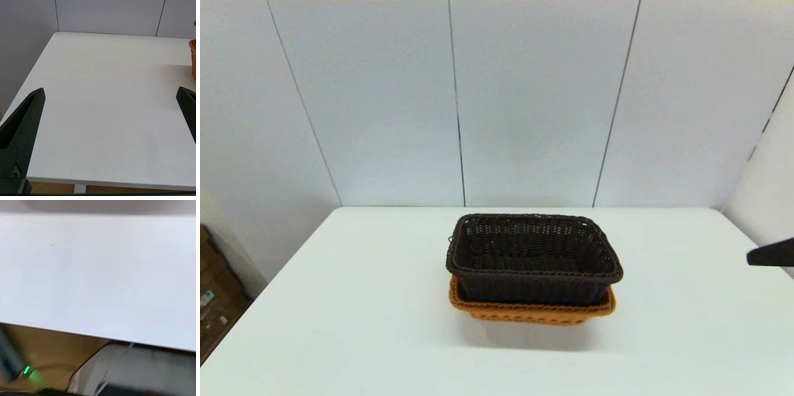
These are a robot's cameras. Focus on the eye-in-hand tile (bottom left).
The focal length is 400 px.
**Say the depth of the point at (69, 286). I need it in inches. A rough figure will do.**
20 inches

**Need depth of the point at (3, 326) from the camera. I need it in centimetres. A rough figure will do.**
54 centimetres

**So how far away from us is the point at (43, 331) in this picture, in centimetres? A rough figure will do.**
52 centimetres

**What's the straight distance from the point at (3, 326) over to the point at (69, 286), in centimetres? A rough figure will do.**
12 centimetres

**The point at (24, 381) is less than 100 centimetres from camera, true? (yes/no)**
yes

